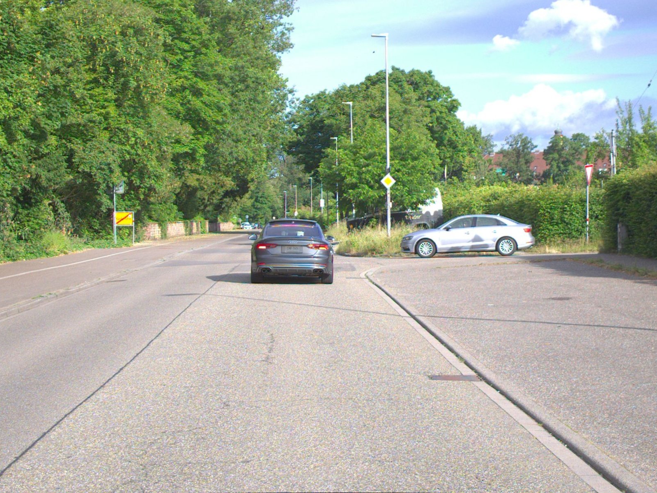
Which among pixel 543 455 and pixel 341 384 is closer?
pixel 543 455

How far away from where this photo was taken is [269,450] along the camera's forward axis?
9602mm

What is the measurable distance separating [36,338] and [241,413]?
352 inches

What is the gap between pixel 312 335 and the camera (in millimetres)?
18841

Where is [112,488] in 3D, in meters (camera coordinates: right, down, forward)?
(-1.26, 1.40, 8.18)

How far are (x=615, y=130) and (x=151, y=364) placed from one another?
47279mm

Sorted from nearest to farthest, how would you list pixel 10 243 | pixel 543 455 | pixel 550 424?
pixel 543 455 → pixel 550 424 → pixel 10 243

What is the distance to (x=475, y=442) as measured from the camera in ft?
33.0

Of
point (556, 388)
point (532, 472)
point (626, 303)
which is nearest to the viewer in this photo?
point (532, 472)

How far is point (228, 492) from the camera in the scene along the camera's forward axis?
26.6 ft

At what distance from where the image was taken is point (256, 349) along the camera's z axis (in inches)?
664

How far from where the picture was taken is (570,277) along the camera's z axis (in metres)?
31.2

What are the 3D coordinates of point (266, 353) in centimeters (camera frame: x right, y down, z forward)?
(-71, 123, 1633)

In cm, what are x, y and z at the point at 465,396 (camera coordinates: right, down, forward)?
(124, 135, 1276)

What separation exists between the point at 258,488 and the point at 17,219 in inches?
1608

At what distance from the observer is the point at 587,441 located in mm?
9978

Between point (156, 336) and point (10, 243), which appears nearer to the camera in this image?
point (156, 336)

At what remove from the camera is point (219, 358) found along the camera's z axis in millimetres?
15689

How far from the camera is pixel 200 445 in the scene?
9.63 meters

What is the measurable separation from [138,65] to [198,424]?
65617 mm

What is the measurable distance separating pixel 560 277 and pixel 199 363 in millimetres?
17499

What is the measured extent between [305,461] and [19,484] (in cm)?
181

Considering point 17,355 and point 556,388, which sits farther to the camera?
point 17,355
